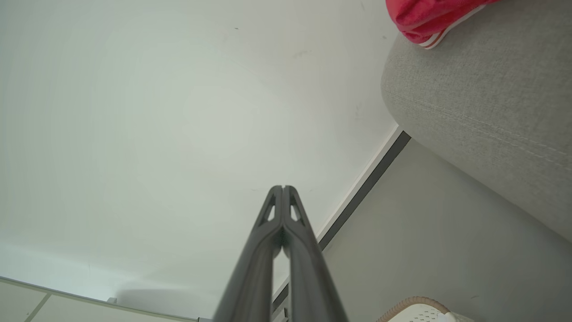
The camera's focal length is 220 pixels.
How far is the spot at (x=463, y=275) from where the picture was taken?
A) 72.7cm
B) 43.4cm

B

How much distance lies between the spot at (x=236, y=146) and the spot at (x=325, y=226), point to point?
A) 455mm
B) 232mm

A

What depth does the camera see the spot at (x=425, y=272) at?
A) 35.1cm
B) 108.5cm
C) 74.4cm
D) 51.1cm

D

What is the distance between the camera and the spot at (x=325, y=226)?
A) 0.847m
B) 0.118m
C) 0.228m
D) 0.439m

A

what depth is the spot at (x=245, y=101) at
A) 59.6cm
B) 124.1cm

A

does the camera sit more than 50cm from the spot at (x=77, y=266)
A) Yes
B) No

A

